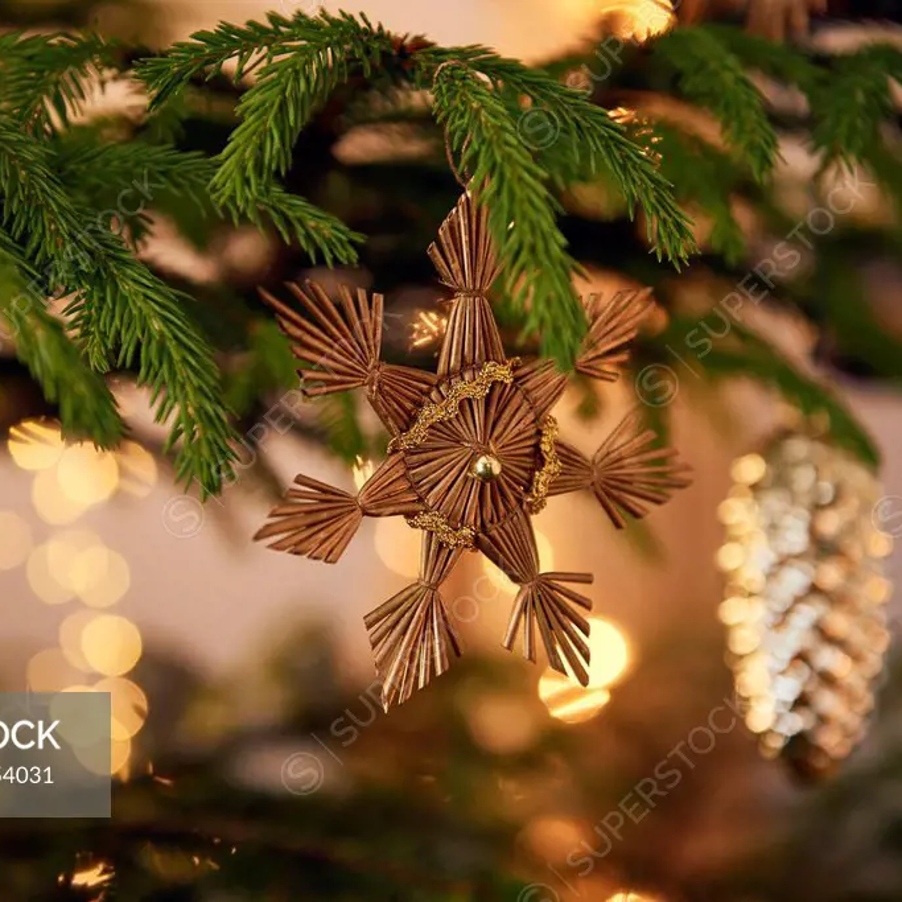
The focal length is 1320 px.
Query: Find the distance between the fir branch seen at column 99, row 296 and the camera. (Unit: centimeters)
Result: Its depth is about 27.8 centimeters.
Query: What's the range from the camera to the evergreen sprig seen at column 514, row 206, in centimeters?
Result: Depth: 25.9 centimeters.
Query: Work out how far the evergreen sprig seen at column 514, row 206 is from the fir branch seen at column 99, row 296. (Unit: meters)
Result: Roughly 0.089 meters in a straight line.
